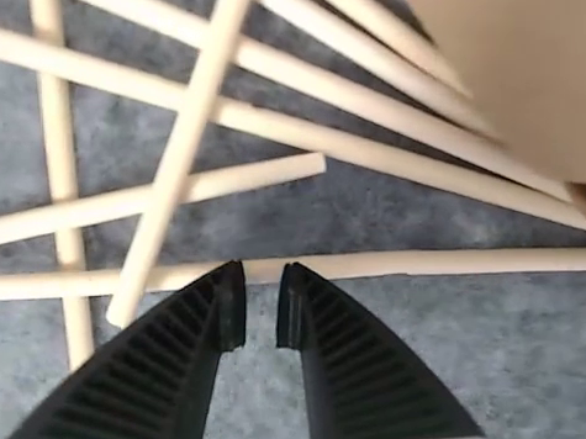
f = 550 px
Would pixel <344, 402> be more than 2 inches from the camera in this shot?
yes
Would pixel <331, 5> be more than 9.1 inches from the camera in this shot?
no
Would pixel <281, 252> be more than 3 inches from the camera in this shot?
yes
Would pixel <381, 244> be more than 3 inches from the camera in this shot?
yes
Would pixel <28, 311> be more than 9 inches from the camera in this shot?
no
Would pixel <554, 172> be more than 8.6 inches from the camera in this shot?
no
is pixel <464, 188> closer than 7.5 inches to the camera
yes
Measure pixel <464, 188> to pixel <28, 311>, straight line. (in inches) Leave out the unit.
4.1
